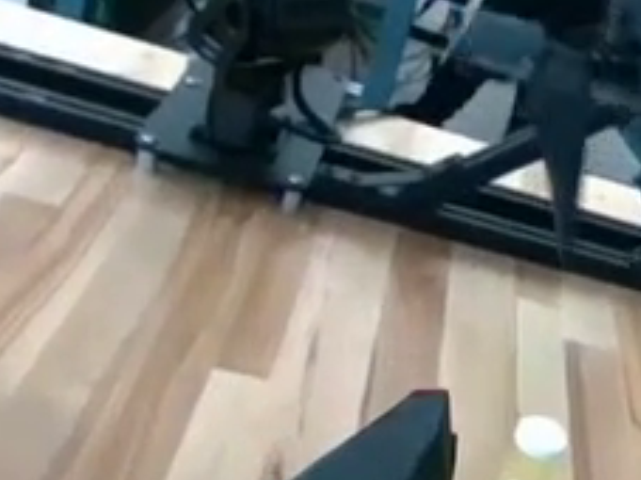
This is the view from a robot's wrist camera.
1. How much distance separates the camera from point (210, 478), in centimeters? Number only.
49.0
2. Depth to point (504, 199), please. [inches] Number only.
29.8
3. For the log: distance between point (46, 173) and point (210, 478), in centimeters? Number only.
29.6
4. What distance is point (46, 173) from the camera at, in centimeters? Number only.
69.5
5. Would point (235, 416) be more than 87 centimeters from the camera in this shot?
No
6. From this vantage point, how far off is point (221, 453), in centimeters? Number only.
50.6
